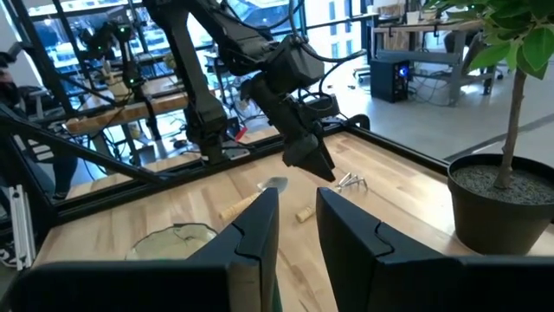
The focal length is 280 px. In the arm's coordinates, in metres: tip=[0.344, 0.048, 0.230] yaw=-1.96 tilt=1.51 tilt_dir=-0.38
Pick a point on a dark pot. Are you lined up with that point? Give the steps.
Dark pot: at (500, 226)
Going straight down, the gripper lands: below the picture
Offset right in the picture ≈ 0.216 m
Offset up in the picture ≈ 0.166 m
Picture right, in the arm's axes = (cos(yaw), sin(yaw)) = (cos(-1.96), sin(-1.96)) = (-0.379, -0.925)
Picture up, in the arm's axes = (-sin(yaw), cos(yaw)) = (0.925, -0.379)
Move = offset right × picture right + offset up × picture up = 0.216 × (-0.379, -0.925) + 0.166 × (0.925, -0.379) = (0.072, -0.263) m
Goal = tip + move = (0.344, 0.048) + (0.072, -0.263) = (0.416, -0.215) m
Length of the move = √(0.072² + (-0.263)²) = 0.273 m
Lined up (within 0.02 m)? 0.273 ≥ 0.02, so no
